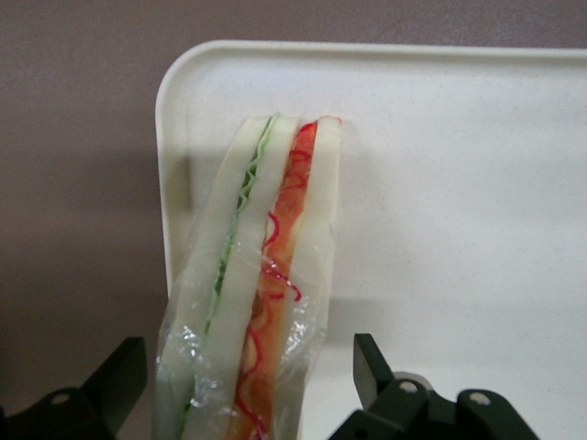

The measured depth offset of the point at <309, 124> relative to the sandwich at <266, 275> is 45 millimetres.
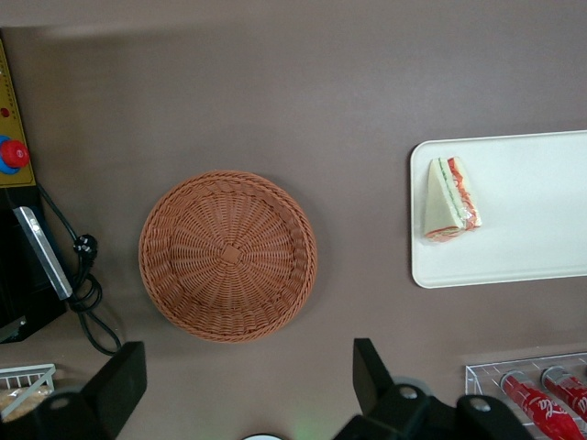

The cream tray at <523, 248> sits 653 millimetres from the camera.
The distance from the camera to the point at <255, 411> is 696 millimetres.
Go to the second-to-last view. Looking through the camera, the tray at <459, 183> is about 179 millimetres away.
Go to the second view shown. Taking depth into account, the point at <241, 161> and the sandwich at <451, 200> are 355 millimetres apart.
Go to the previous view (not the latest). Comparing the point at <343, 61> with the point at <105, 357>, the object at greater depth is the point at <105, 357>.
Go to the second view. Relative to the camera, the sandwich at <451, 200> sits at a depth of 570 millimetres.
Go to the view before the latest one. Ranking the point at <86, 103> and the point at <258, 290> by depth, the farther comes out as the point at <86, 103>.
